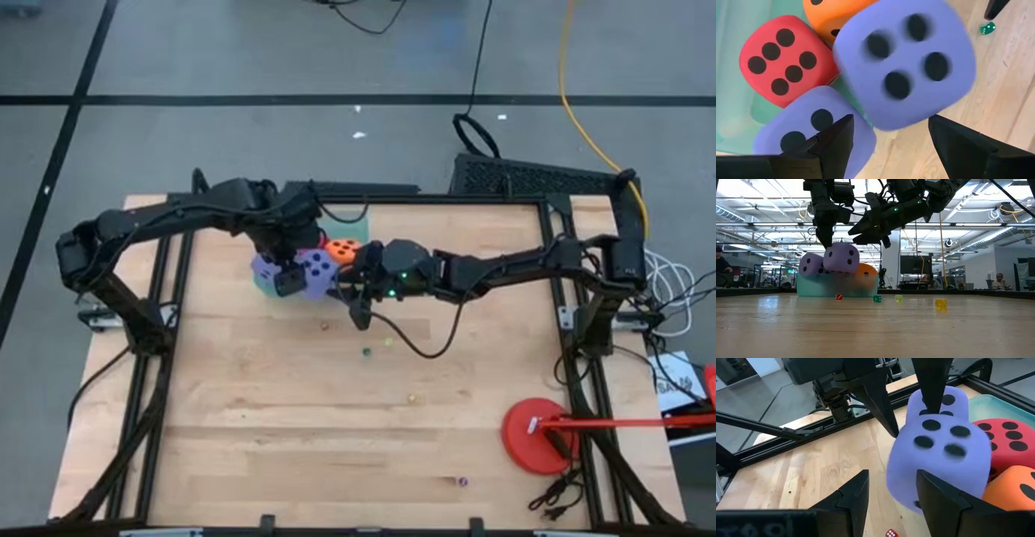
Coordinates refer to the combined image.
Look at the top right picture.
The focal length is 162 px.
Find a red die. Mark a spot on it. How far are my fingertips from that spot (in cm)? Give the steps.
Where the fingertips would meet: at (891, 119), depth ≈ 11.0 cm
Red die: at (783, 59), depth ≈ 15.2 cm
Forward = object depth - fingertip depth = 15.2 - 11.0 = 4.2 cm
Right of the fingertips ≈ -9.9 cm
Down from the fingertips ≈ -4.9 cm
Total distance = √(forward² + right² + down²) = √(4.2² + (-9.9)² + (-4.9)²) = 11.8 cm
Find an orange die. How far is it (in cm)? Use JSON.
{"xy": [830, 14], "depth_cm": 14.2}
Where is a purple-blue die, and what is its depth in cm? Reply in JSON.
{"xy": [811, 130], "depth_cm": 12.1}
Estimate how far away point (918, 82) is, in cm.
9.3
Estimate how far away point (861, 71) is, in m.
0.10
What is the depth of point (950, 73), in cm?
9.3
